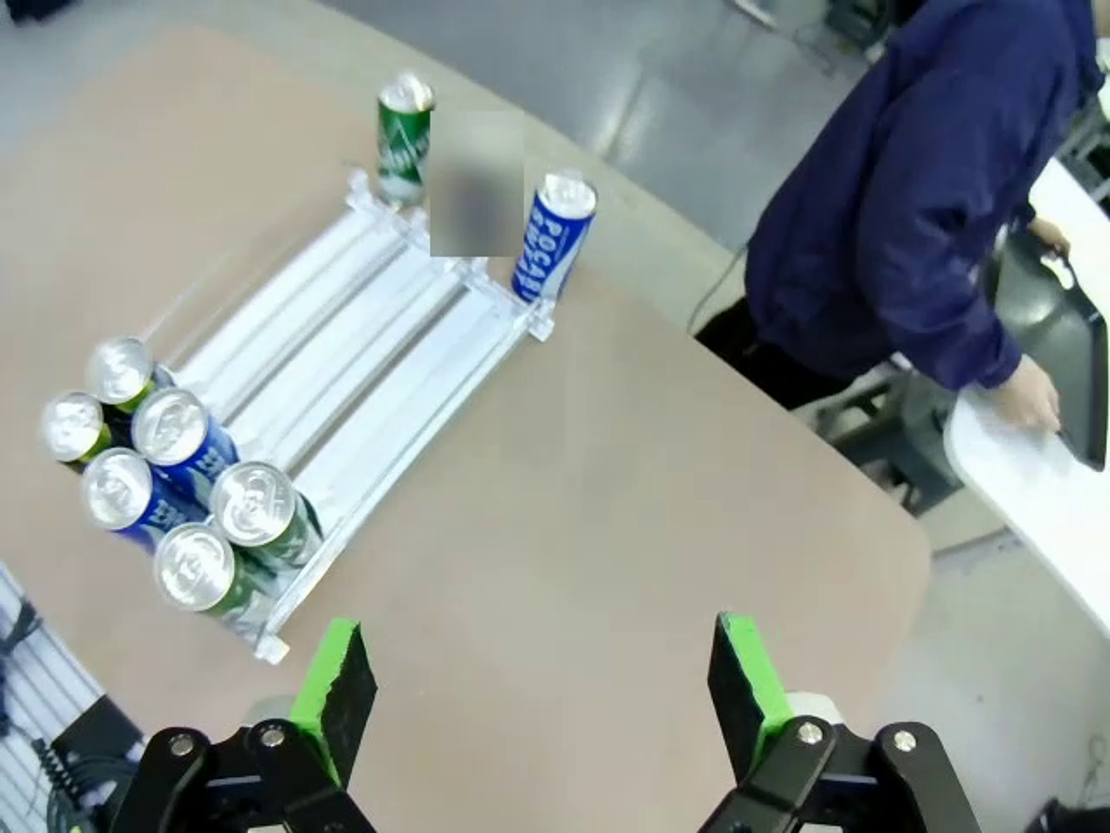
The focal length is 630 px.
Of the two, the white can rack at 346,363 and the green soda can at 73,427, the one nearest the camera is the green soda can.
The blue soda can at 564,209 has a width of 4.8 cm.
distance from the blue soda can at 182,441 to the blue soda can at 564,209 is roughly 32.5 cm
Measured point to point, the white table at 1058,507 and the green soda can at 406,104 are 92.6 cm apart.
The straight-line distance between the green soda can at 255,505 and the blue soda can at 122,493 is 9.0 cm.
